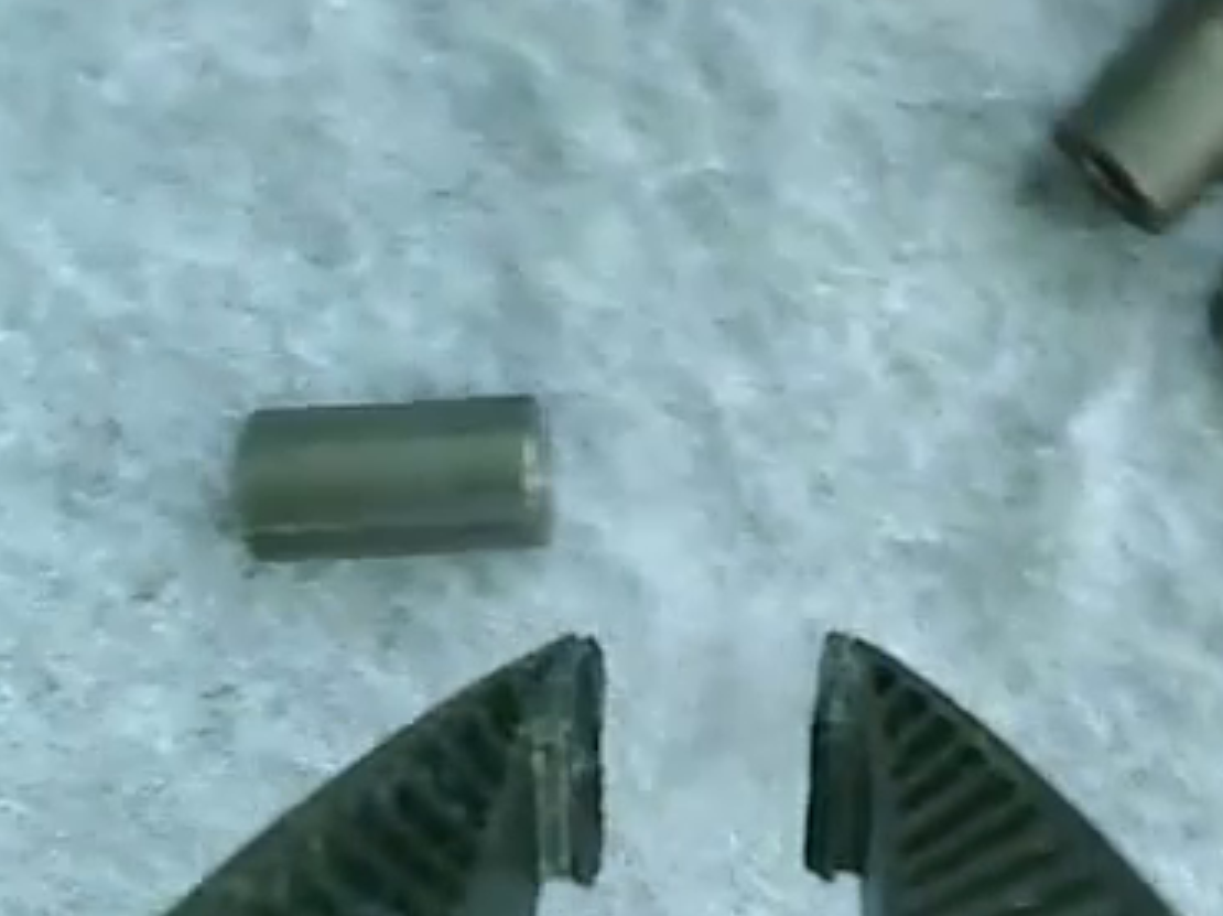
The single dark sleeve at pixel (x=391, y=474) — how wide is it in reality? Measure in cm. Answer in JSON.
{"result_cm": 1.7}
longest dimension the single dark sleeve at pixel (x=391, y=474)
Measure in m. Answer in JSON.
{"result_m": 0.037}
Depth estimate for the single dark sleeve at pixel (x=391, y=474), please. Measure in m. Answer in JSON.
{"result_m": 0.167}
